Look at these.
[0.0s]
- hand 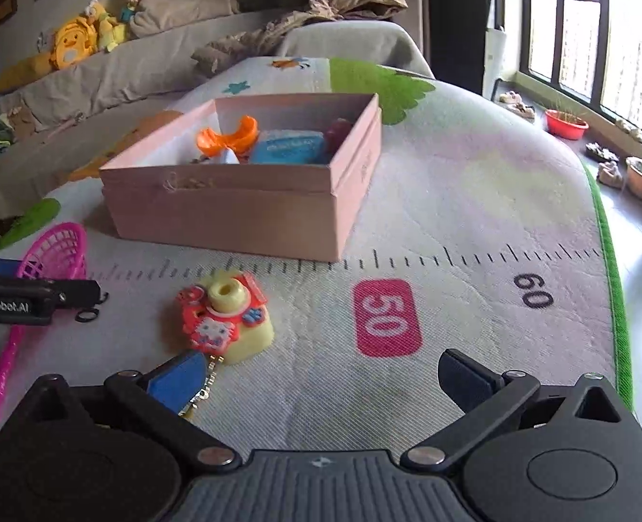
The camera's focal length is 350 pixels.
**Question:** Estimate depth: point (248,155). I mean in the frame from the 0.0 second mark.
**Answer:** 321 mm.

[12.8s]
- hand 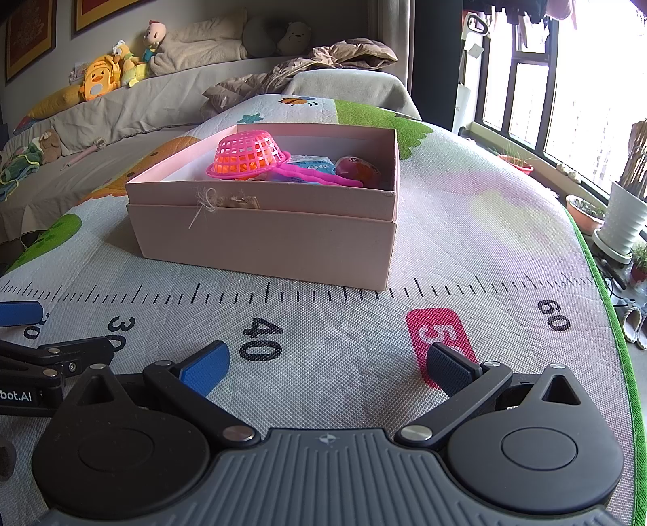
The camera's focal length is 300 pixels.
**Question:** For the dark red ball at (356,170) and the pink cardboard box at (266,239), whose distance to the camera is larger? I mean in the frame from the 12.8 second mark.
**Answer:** The dark red ball.

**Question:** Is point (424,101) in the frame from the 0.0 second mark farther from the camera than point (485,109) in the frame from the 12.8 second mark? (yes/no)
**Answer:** No.

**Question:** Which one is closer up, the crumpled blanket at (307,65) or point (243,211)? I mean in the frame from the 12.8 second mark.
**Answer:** Point (243,211).

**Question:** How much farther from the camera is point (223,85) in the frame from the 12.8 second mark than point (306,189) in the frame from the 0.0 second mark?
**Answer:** 668 mm.

